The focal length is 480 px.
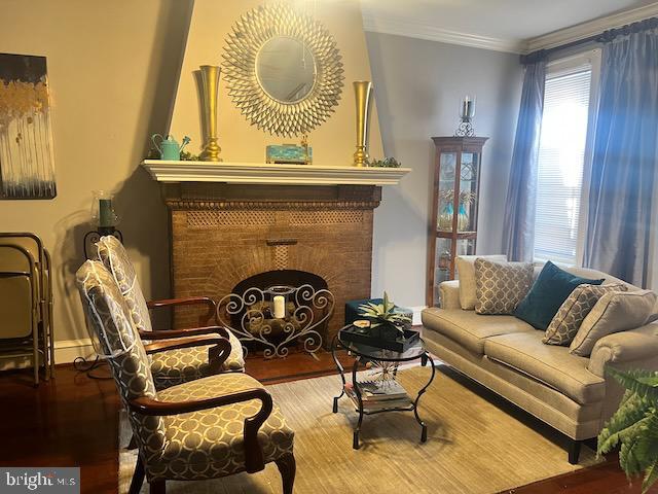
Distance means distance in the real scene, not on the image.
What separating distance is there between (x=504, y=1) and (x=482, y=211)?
2003 mm

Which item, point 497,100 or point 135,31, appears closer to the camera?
point 135,31

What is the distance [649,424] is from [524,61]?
4.34 m

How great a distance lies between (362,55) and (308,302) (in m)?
2.05

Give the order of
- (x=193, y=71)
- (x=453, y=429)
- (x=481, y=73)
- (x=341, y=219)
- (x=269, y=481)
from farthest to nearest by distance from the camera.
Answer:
(x=481, y=73) → (x=341, y=219) → (x=193, y=71) → (x=453, y=429) → (x=269, y=481)

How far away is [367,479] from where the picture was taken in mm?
2318

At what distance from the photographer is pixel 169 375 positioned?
249 centimetres

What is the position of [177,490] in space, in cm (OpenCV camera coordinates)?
(-69, 111, 222)

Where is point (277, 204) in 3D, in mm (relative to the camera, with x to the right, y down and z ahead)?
(-403, -331, 3756)

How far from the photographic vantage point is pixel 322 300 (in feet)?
13.2

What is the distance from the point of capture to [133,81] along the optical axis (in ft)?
11.8

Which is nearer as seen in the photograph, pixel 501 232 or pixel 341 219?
pixel 341 219

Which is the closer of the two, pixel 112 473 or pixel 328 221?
pixel 112 473

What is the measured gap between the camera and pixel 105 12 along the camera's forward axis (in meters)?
3.46

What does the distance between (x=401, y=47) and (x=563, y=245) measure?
2.40 meters

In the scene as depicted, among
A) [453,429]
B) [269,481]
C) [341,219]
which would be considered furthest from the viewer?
[341,219]

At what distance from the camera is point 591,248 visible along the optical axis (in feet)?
13.5

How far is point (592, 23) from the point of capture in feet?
13.6

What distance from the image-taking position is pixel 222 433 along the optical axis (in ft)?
5.98

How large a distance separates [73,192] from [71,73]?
2.77ft

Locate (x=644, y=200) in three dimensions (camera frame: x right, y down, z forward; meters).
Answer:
(2.44, -0.36, 3.74)

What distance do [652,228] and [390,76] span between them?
2484 millimetres

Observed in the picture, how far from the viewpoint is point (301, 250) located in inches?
153
